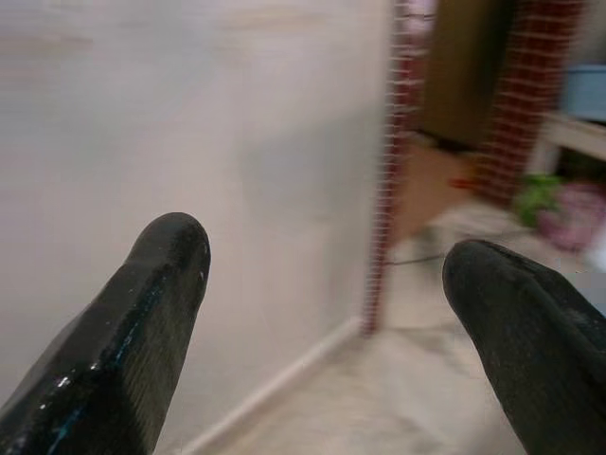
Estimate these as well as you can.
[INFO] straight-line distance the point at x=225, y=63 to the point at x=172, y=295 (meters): 0.47
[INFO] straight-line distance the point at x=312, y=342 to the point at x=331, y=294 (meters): 0.12
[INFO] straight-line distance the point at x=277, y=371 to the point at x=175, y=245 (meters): 0.82
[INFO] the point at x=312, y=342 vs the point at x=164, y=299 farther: point at x=312, y=342
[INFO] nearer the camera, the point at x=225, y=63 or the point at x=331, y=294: point at x=225, y=63
